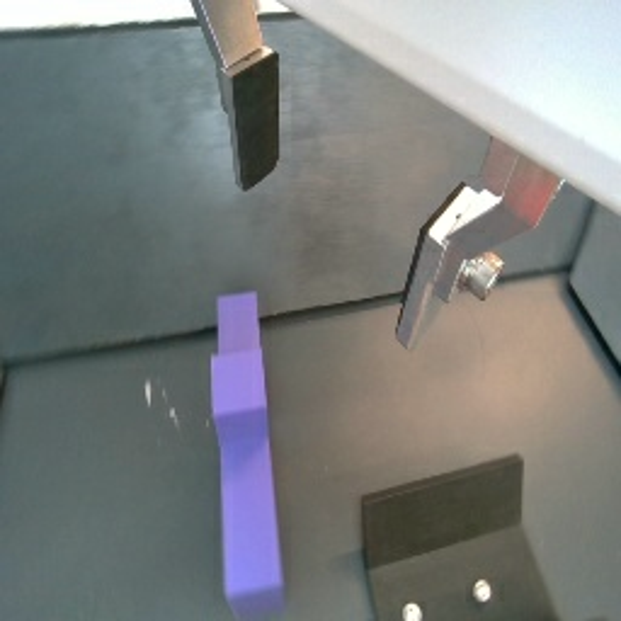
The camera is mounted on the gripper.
Looking through the camera, the point at (183, 551) is about 27.0 centimeters away.
The image puts the point at (40, 141) at a depth of 31.4 centimeters.
The point at (78, 316) and the point at (469, 435) are 34.7 centimeters apart.
A string stretched from the point at (37, 391) to the point at (40, 141) would measure 15.9 centimeters.
